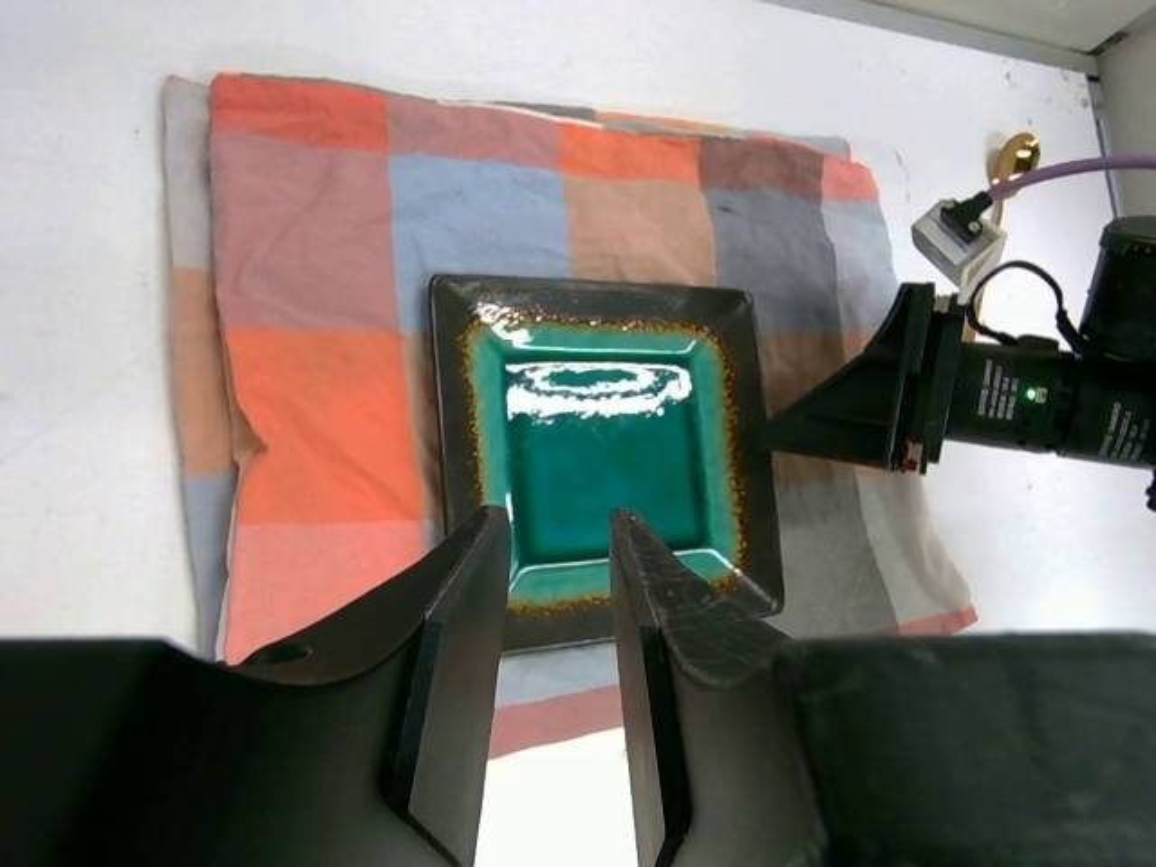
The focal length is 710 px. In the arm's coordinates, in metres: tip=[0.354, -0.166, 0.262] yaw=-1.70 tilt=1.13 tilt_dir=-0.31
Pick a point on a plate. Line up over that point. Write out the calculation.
Plate: pixel (596, 398)
Spot straight below the gripper: (405, 562)
Gap right in the image ≈ 0.107 m
Gap up in the image ≈ 0.098 m
Image right, in the arm's axes = (cos(yaw), sin(yaw)) = (cos(-1.70), sin(-1.70)) = (-0.129, -0.992)
Image up, in the arm's axes = (-sin(yaw), cos(yaw)) = (0.992, -0.129)
Move = gap right × image right + gap up × image up = 0.107 × (-0.129, -0.992) + 0.098 × (0.992, -0.129) = (0.083, -0.119) m
New position = tip + move = (0.354, -0.166) + (0.083, -0.119) = (0.437, -0.285) m
Length of the move = √(0.083² + (-0.119)²) = 0.145 m
Lined up before the move (within 0.02 m)? 0.145 ≥ 0.02, so no
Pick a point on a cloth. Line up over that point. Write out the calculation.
Cloth: pixel (351, 194)
Spot straight below the gripper: (405, 562)
Gap right in the image ≈ -0.039 m
Gap up in the image ≈ 0.195 m
Image right, in the arm's axes = (cos(yaw), sin(yaw)) = (cos(-1.70), sin(-1.70)) = (-0.129, -0.992)
Image up, in the arm's axes = (-sin(yaw), cos(yaw)) = (0.992, -0.129)
Move = gap right × image right + gap up × image up = -0.039 × (-0.129, -0.992) + 0.195 × (0.992, -0.129) = (0.198, 0.014) m
New position = tip + move = (0.354, -0.166) + (0.198, 0.014) = (0.552, -0.152) m
Length of the move = √(0.198² + 0.014²) = 0.198 m
Lined up before the move (within 0.02 m)? 0.198 ≥ 0.02, so no
